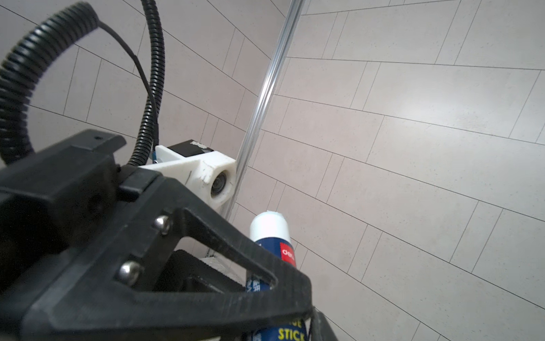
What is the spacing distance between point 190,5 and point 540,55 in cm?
74.9

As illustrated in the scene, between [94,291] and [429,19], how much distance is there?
764 mm

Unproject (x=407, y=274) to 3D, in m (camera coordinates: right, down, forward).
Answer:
(0.306, 0.222, 0.495)

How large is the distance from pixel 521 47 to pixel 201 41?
711 mm

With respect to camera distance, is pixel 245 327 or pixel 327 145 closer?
pixel 245 327

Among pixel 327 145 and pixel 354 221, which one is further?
pixel 327 145

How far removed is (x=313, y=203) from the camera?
0.670 metres

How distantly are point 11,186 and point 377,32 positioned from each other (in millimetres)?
776

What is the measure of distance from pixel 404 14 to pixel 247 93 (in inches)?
18.99

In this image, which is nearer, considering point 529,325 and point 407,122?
point 529,325

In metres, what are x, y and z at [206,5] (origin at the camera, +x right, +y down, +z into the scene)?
(-0.172, -0.399, 0.653)

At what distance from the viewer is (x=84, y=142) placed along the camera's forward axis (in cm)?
9.2

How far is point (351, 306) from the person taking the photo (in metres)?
0.546

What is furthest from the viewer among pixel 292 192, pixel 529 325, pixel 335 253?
pixel 292 192

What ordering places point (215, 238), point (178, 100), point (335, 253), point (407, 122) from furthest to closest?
point (178, 100) > point (335, 253) > point (407, 122) > point (215, 238)

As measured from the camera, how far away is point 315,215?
2.158 feet

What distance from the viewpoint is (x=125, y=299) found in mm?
65

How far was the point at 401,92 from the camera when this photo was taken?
0.585 metres

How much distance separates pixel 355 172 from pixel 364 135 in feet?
0.310

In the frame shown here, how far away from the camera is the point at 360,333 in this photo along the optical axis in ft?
1.705

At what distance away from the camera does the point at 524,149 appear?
0.427 metres

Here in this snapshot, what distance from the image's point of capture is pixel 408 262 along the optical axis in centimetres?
49.9

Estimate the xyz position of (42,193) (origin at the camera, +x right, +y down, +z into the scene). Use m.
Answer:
(-0.065, 0.006, 0.066)
